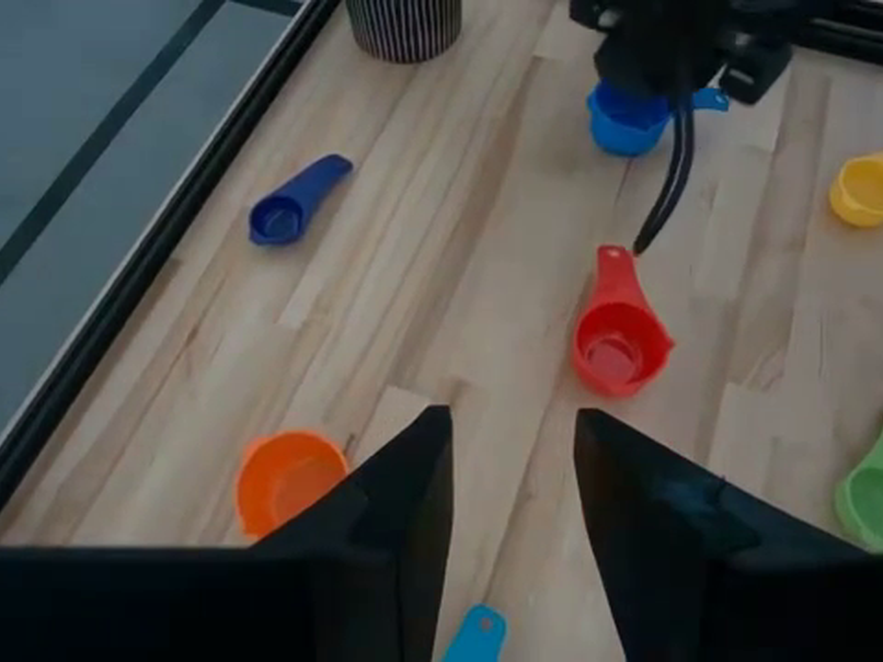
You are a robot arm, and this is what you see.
1. If the gripper were directly over the red cup @ (624, 342) but should be over the orange cup @ (293, 467), which way should it shift to correct the error, right or left?
left
2. A horizontal line sweeps down the photo from the top edge. Which of the orange cup @ (293, 467) or the red cup @ (624, 342) does it touch first?
the red cup
3. Filling the blank in 'the orange cup @ (293, 467) is to the ___ of the red cup @ (624, 342)', which word makes it true, right or left?
left
